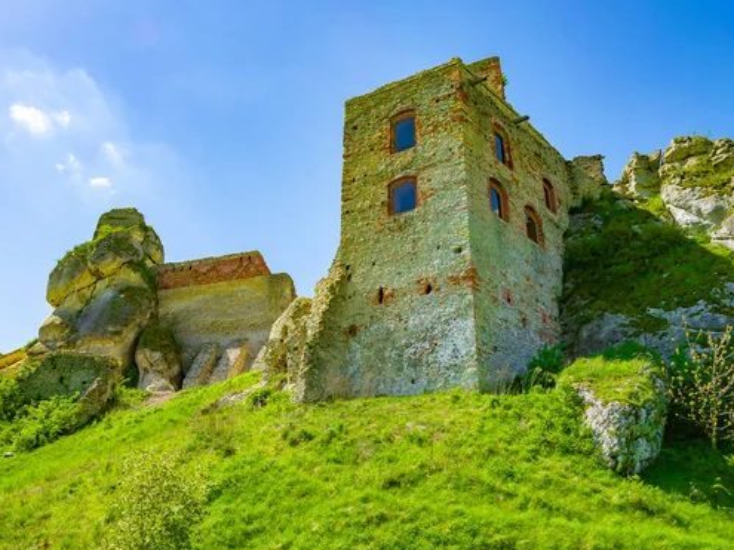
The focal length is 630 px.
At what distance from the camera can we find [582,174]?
2803 cm

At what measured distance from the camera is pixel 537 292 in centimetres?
2169

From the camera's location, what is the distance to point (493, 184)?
70.2 ft

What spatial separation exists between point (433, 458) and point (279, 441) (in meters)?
4.40

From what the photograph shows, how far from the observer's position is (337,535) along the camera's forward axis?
11345 millimetres

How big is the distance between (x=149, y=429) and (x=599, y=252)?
17.4m

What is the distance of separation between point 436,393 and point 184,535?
859 cm

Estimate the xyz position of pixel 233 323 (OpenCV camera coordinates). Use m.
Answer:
(-7.30, 2.67, 34.21)

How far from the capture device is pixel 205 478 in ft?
46.9

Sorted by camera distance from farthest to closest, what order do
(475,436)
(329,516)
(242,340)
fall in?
(242,340), (475,436), (329,516)

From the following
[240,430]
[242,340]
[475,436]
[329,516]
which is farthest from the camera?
[242,340]

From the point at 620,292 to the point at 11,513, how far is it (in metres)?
19.0

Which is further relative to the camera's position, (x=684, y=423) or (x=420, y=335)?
(x=420, y=335)

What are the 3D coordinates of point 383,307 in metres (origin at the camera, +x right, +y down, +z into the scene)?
(0.50, 1.02, 19.72)

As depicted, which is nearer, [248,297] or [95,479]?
[95,479]

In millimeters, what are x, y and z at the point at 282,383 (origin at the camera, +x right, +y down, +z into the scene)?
(-2831, 3619, 21004)

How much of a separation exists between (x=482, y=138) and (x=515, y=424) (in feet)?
34.8

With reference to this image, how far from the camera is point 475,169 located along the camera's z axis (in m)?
20.4

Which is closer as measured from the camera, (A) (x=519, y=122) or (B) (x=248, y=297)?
(A) (x=519, y=122)

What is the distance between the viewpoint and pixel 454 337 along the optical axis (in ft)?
59.0

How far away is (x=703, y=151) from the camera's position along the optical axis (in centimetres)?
2641

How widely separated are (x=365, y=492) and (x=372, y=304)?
807cm

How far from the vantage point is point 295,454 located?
48.9 feet
